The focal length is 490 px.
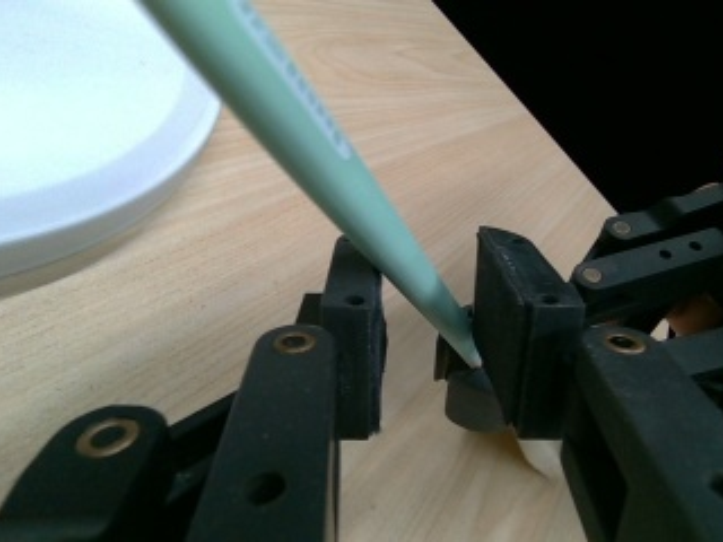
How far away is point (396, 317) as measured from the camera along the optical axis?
0.180 meters

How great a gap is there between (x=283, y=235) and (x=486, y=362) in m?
0.093

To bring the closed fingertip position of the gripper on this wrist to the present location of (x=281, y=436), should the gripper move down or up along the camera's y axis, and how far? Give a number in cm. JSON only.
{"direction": "down", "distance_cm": 2.4}

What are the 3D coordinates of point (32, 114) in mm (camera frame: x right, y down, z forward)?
(-83, -40, 130)

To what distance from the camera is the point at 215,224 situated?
15.7cm

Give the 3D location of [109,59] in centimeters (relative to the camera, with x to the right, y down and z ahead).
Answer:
(-7.7, -6.5, 15.5)

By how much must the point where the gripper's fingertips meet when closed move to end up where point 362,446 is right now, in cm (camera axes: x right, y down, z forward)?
(-1.2, 5.5, 3.5)

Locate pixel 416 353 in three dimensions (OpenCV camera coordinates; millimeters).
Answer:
(20, 30, 175)

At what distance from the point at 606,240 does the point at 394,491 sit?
0.096m

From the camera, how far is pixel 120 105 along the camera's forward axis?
0.148 m

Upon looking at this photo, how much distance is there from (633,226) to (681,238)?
0.043ft

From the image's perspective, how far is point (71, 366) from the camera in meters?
0.112

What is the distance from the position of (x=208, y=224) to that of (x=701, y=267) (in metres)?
0.145

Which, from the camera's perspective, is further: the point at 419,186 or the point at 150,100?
the point at 419,186

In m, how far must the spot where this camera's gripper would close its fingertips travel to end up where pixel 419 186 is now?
0.139

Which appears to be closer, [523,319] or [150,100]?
[523,319]

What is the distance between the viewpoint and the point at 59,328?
11.5cm

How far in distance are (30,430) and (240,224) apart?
0.081 metres

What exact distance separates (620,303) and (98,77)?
0.165 metres

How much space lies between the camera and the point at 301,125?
6.0 cm

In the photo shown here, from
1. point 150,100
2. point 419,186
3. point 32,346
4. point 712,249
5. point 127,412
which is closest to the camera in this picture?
point 127,412

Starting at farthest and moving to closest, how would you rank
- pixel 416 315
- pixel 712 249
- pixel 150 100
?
pixel 416 315, pixel 150 100, pixel 712 249

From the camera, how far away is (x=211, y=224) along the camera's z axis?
156mm

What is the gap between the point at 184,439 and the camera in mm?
69

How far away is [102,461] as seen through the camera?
0.056 meters

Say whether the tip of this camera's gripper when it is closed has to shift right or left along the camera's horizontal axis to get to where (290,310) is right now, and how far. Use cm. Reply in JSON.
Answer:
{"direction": "left", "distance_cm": 3.5}

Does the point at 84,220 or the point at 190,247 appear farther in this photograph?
the point at 190,247
